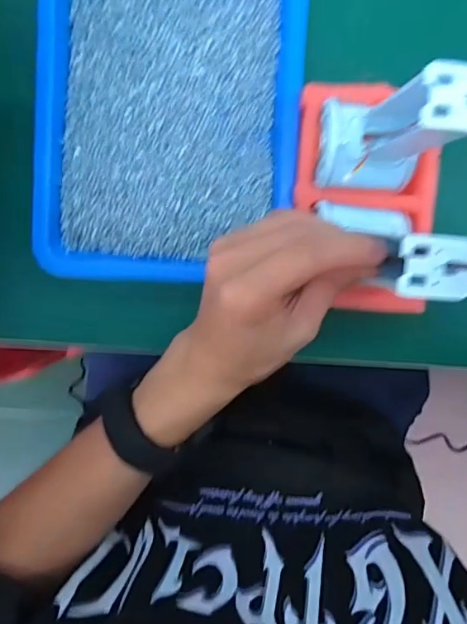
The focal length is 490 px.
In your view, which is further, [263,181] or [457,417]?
[457,417]

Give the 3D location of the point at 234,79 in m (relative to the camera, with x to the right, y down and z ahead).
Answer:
(0.000, -0.164, 0.330)

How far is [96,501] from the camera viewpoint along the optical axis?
1.071 ft

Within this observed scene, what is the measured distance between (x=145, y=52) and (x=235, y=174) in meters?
0.104

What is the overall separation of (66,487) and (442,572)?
0.750 ft

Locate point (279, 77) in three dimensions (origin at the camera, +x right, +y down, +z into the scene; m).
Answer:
(0.032, -0.165, 0.328)

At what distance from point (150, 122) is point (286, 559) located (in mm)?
299

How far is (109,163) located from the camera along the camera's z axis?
0.329 m

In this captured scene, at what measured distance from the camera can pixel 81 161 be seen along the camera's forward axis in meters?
0.328

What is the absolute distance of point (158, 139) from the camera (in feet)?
1.090

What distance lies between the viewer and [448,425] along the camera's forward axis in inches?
21.93

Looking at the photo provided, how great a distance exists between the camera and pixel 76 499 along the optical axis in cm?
32.2

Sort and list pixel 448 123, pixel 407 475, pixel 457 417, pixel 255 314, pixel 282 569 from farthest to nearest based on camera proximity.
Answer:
pixel 457 417
pixel 407 475
pixel 282 569
pixel 255 314
pixel 448 123

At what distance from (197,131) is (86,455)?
230 millimetres

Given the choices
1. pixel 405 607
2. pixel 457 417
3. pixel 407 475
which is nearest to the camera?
pixel 405 607

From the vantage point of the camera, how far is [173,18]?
12.57 inches

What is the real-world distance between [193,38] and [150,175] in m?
0.100

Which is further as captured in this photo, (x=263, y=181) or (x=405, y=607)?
(x=263, y=181)

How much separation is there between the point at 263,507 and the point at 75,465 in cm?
13.3

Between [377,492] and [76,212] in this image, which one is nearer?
[76,212]

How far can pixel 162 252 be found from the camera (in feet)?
1.122

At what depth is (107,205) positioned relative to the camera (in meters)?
0.334

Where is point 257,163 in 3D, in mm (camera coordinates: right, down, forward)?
(17, -107, 340)
